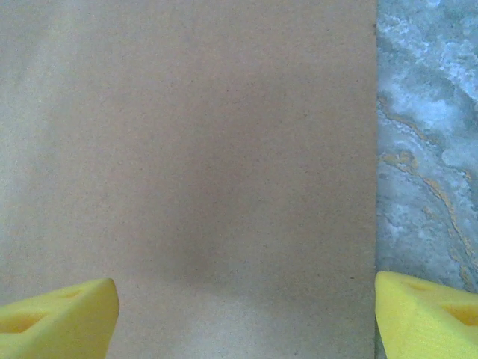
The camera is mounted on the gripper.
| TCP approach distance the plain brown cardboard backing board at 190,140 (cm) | 5.4 |
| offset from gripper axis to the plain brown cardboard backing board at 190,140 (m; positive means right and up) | [-0.023, 0.033] |
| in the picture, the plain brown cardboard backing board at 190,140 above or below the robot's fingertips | above |
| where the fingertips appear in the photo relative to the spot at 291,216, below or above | below |
